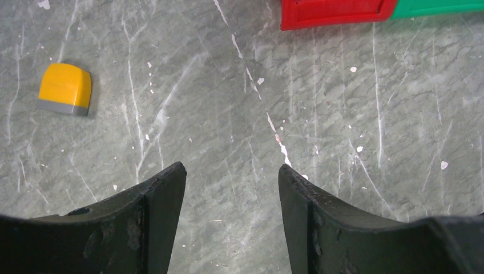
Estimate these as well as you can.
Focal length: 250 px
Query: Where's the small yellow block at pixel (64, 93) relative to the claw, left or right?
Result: Left.
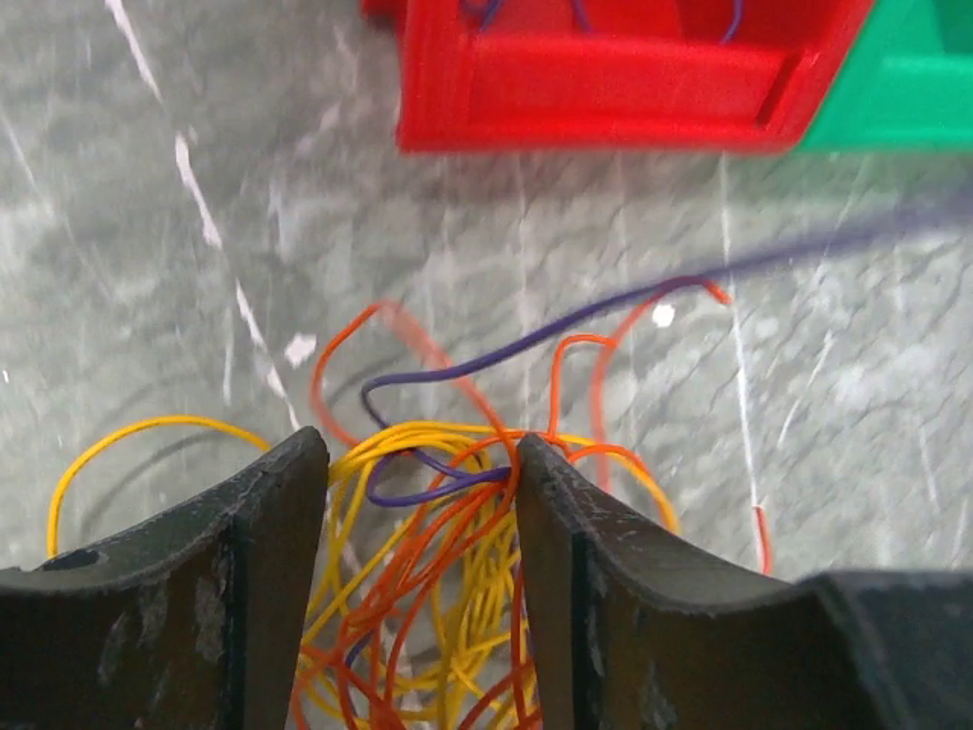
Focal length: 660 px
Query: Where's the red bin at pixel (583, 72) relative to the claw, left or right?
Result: Right.
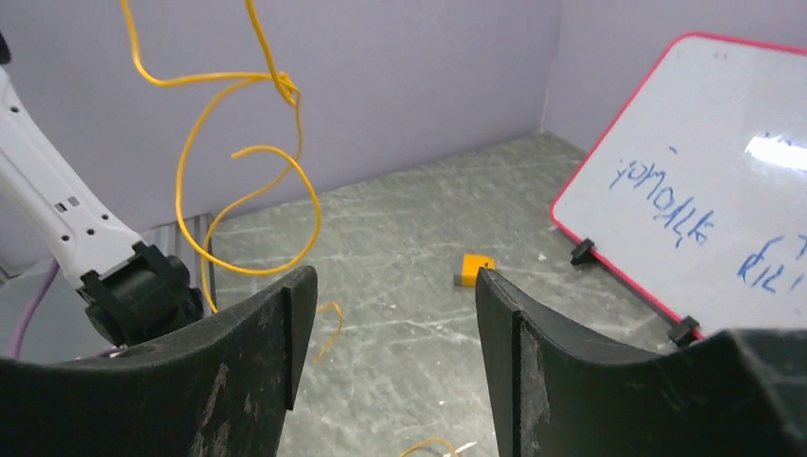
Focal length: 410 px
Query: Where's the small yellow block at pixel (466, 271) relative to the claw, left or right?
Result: Right.
